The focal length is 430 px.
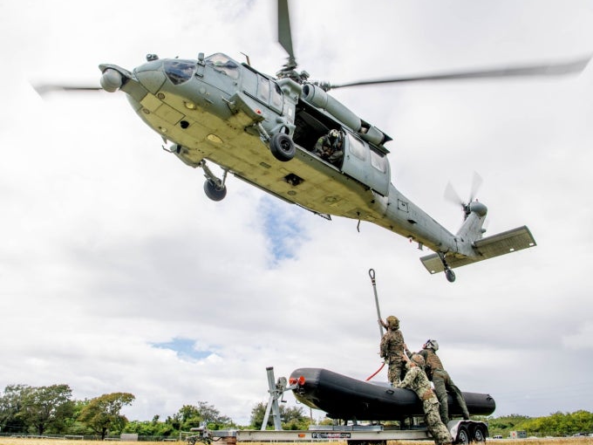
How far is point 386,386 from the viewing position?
8528mm

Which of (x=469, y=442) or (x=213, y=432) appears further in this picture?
(x=469, y=442)

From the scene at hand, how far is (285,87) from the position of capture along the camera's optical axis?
1125 centimetres

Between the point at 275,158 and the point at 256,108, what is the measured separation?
1223 millimetres

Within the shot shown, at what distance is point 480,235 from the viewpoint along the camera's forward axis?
18164 millimetres

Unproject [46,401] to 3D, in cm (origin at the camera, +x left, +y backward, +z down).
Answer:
(2477, -4227, 1774)

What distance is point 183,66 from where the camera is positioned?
941 centimetres

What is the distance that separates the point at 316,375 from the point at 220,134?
582cm

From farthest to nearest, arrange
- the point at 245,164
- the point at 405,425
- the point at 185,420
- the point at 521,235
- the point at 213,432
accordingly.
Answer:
the point at 185,420, the point at 521,235, the point at 245,164, the point at 405,425, the point at 213,432

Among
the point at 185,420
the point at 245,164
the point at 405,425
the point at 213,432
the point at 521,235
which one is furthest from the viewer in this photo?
the point at 185,420

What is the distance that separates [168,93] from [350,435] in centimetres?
759

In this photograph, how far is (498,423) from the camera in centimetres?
5599

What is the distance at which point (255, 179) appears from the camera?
1152 centimetres

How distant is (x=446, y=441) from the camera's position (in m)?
8.36

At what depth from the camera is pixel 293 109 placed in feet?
36.7

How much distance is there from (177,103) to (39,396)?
147 feet

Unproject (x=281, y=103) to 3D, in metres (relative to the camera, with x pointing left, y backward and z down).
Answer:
(0.39, -10.86, -2.99)

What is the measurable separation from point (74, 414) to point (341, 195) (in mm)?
43633

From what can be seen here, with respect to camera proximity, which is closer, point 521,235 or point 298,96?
point 298,96

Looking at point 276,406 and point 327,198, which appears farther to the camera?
point 327,198

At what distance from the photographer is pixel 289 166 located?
36.0 feet

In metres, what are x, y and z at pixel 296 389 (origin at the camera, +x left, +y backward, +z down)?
(-0.01, -7.39, 2.86)

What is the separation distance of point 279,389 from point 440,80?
8132 millimetres
